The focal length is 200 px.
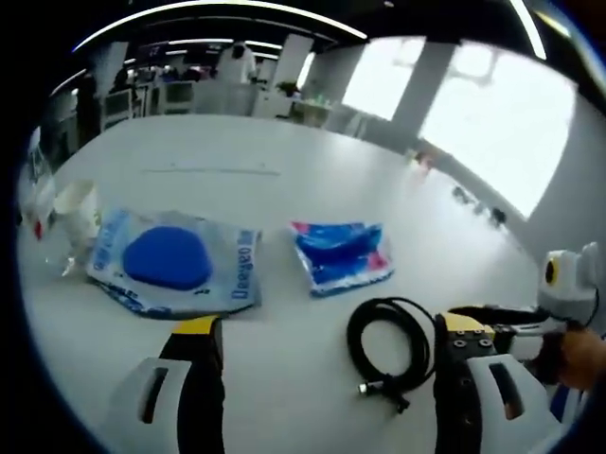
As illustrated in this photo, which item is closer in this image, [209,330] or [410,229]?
[209,330]

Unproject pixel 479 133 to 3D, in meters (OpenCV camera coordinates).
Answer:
(1.706, -1.080, 1.492)

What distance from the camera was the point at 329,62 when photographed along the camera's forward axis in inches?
146.21

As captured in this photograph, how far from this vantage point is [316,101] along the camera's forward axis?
279.6cm

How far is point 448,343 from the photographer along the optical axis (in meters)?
0.07

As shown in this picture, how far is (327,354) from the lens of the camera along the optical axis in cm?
16.1

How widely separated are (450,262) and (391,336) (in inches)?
9.95

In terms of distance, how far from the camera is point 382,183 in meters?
0.56

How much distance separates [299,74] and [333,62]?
0.94 metres

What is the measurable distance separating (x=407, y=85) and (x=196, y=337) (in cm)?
329.9

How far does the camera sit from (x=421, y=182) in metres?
0.79

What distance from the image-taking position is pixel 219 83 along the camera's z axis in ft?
2.74

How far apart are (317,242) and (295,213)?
0.10 m

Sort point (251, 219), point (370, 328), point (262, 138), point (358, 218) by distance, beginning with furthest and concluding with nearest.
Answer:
point (262, 138) → point (358, 218) → point (251, 219) → point (370, 328)

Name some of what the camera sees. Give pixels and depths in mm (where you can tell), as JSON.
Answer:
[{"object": "coiled black cable", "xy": [388, 345]}, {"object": "small clear packet", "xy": [66, 222]}, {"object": "white table", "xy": [284, 161], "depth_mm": 458}]

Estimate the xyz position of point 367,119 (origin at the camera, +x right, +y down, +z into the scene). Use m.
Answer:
(0.628, -1.581, 2.445)

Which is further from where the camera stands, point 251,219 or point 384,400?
point 251,219

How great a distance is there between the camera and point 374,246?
0.921 ft
